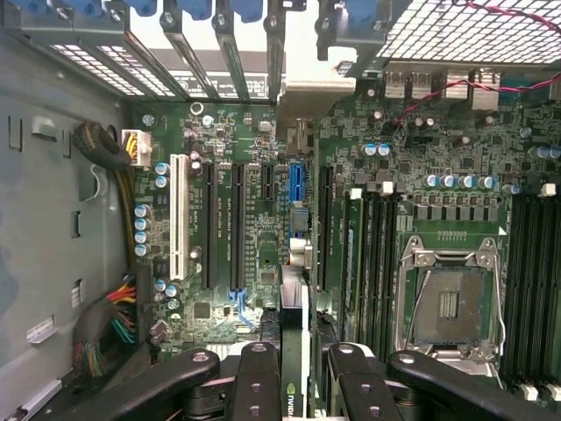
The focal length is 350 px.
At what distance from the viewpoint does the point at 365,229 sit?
247 mm

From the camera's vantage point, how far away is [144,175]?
244 millimetres

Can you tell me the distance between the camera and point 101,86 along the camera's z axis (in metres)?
0.204

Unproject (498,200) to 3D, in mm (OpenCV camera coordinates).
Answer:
(161, -10, 252)

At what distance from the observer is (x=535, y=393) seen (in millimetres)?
246

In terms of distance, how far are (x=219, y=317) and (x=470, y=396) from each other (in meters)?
0.195

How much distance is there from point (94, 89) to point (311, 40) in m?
0.137

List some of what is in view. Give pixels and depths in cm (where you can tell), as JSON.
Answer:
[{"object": "motherboard", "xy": [439, 175], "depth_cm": 24.9}, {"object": "gpu", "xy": [291, 403]}]

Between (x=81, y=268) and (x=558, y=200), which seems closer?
(x=81, y=268)

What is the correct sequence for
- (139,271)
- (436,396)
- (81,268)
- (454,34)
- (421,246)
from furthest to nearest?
(421,246), (139,271), (81,268), (454,34), (436,396)

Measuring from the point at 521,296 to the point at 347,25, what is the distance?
23.8 cm

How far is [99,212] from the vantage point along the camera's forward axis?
0.697ft

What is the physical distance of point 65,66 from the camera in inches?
6.66

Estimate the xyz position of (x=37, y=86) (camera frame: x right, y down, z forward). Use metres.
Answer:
(-0.109, -0.058, 0.154)

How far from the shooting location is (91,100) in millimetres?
198

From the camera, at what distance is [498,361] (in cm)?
25.8

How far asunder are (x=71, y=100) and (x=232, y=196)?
0.366ft

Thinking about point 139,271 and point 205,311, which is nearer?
point 139,271
